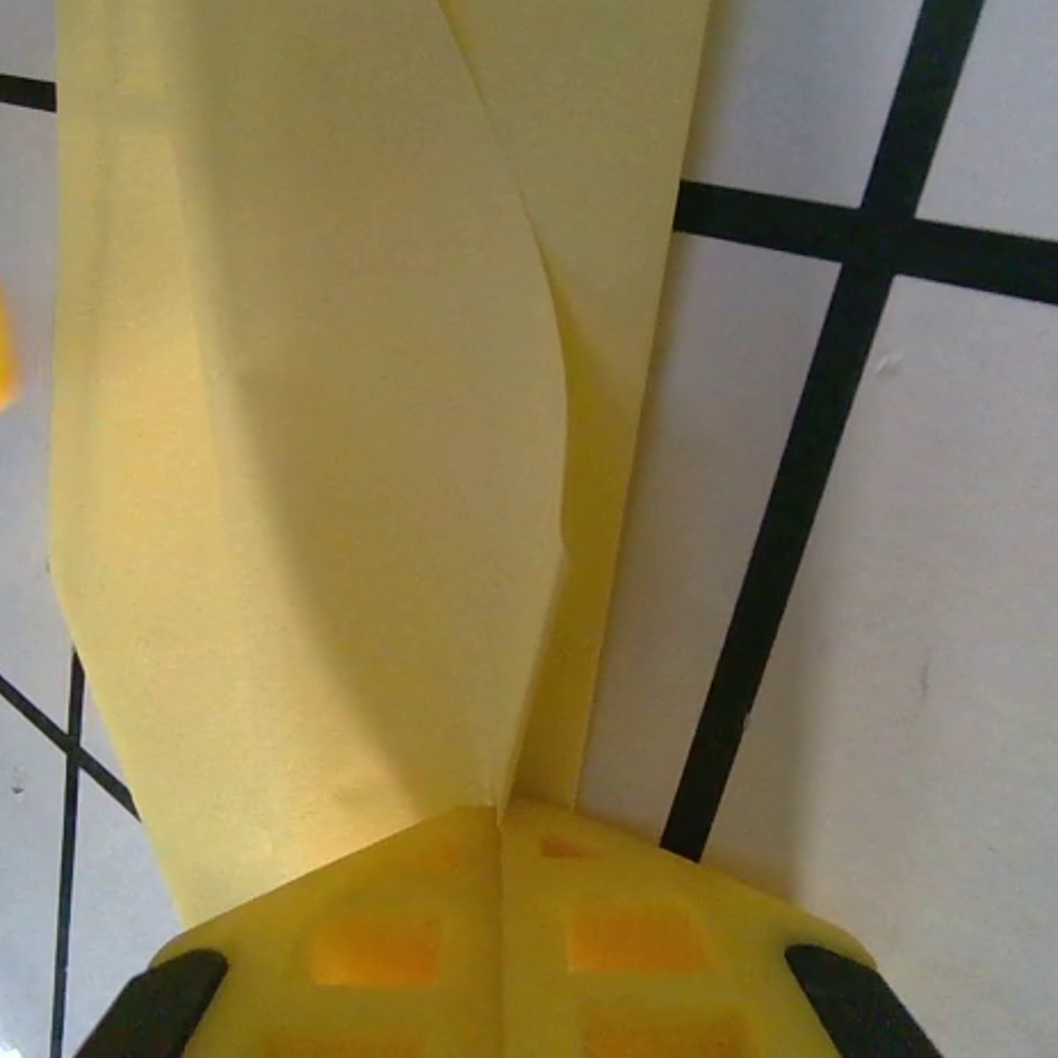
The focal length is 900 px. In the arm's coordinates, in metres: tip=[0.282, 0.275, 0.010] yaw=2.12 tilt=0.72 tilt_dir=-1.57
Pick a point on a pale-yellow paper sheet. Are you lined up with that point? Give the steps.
Pale-yellow paper sheet: pixel (365, 197)
Where the gripper would land if lowered straight down: (510, 844)
Gap right in the image: about -0.013 m
Gap up in the image: about 0.067 m
Image right, in the arm's axes = (cos(yaw), sin(yaw)) = (cos(2.12), sin(2.12)) = (-0.522, 0.853)
Image up, in the arm's axes = (-sin(yaw), cos(yaw)) = (-0.853, -0.522)
Move = gap right * image right + gap up * image up = -0.013 * (-0.522, 0.853) + 0.067 * (-0.853, -0.522) = (-0.050, -0.046) m
Goal = tip + move = (0.282, 0.275) + (-0.050, -0.046) = (0.232, 0.229) m
Length of the move = sqrt((-0.050)^2 + (-0.046)^2) = 0.068 m
Lined up (within 0.02 m)? 0.068 >= 0.02, so no
